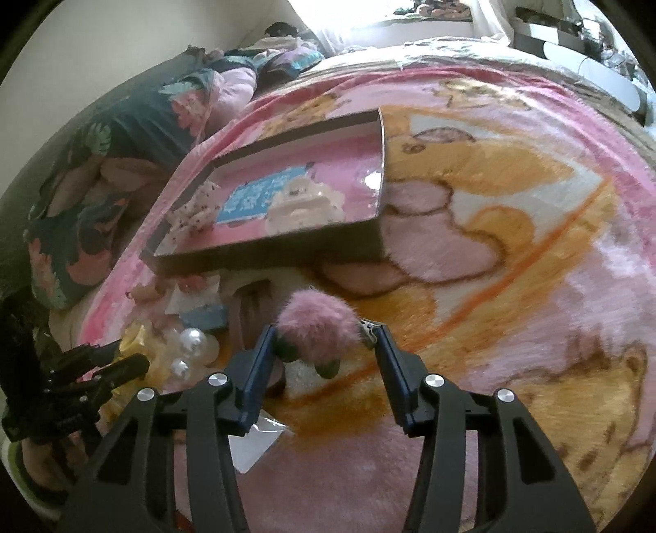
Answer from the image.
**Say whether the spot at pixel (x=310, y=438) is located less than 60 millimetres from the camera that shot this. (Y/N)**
N.

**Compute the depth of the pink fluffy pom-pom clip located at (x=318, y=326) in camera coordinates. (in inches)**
It's roughly 4.3 inches from the lens.

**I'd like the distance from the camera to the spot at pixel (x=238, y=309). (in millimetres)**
Around 167 millimetres.

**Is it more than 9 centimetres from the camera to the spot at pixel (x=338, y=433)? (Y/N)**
Y.

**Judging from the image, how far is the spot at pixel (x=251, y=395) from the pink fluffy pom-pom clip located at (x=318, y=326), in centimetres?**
It's about 4.6 centimetres.

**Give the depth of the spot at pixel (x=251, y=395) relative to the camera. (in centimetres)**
Roughly 7.2 centimetres from the viewpoint.

